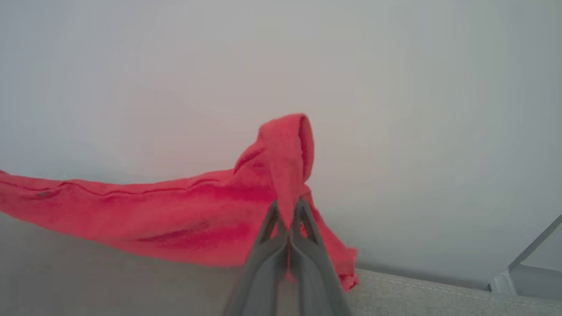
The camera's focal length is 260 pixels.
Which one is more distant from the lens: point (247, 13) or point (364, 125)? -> point (364, 125)
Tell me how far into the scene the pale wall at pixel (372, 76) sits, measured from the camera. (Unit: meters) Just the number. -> 0.231
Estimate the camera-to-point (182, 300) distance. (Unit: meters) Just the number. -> 0.230
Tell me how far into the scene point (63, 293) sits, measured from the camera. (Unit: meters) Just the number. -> 0.239
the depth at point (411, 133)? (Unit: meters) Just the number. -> 0.260
